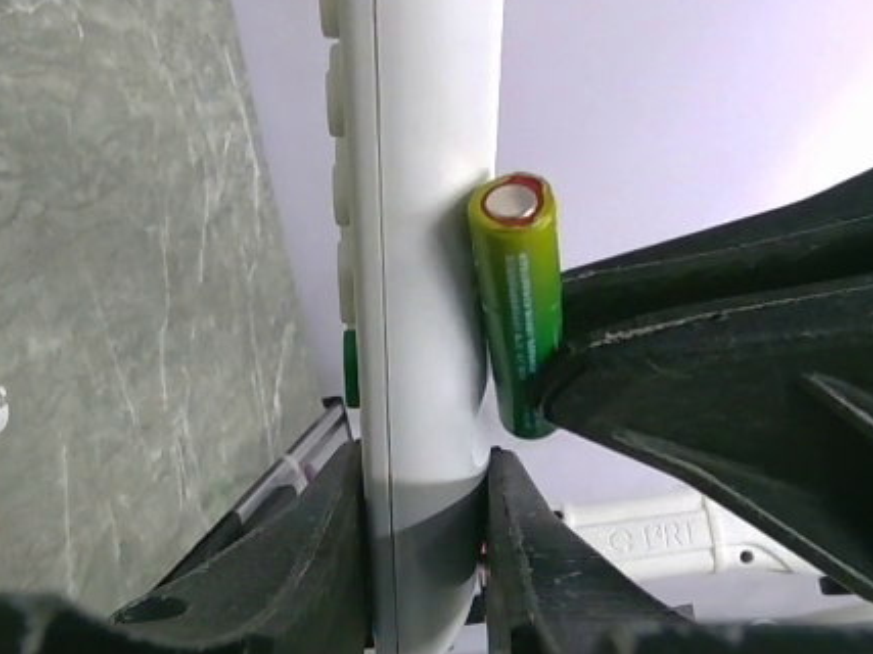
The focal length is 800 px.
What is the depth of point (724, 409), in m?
0.11
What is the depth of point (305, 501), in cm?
11.4
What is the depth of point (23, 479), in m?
0.32
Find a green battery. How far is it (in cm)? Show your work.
Position in the image: (514, 209)
Opposite edges: (484, 309), (561, 303)
Span in the image = sqrt((561 - 484)**2 + (309 - 303)**2) = 77 px
True span ~ 1.0 cm
Depth = focal length * true span / span in the image = 800 * 1.0 / 77 = 10.4 cm
